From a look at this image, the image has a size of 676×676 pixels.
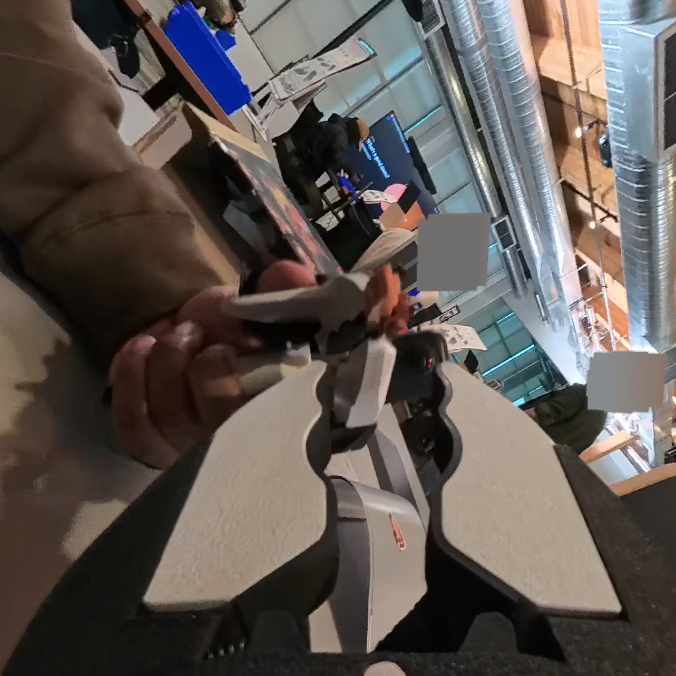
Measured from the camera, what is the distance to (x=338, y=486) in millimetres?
359

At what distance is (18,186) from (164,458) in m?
0.154

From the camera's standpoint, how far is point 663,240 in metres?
3.026

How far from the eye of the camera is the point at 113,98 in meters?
0.275

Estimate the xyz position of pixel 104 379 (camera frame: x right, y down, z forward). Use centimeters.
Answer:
(-13.1, 2.9, 25.8)

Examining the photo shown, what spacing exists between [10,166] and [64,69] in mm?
55

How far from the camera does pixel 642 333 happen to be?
12.607 ft

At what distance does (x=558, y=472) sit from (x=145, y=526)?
3.09 inches

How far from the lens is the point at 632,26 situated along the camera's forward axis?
90.37 inches

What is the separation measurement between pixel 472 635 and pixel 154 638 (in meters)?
0.043

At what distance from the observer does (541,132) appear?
181.80 inches

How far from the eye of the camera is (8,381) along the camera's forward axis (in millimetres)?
211

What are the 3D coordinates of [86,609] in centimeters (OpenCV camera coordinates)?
(-3.6, 4.0, 6.0)

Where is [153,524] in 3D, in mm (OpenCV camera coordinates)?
(-32, 34, 74)

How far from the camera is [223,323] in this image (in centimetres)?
22.1

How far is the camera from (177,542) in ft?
0.228
